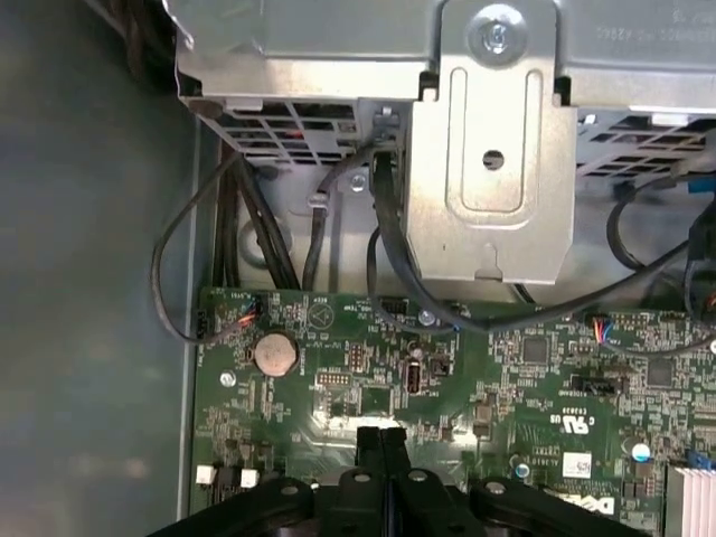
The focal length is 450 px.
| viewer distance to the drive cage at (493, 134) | 130 millimetres. |
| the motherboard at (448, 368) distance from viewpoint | 211 millimetres. |
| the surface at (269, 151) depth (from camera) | 200 millimetres. |
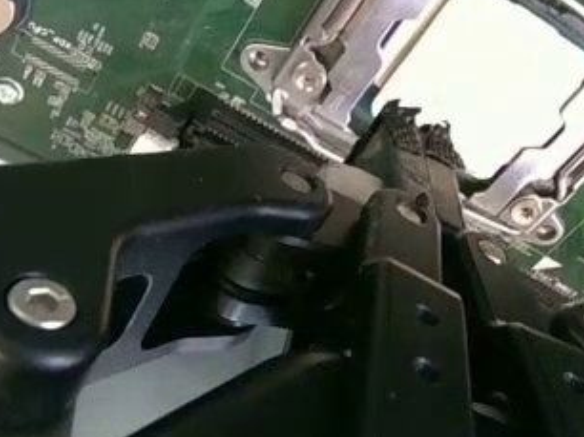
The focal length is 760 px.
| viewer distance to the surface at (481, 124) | 186 millimetres. |
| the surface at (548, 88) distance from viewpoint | 177 millimetres. |
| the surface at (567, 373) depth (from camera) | 93 millimetres. |
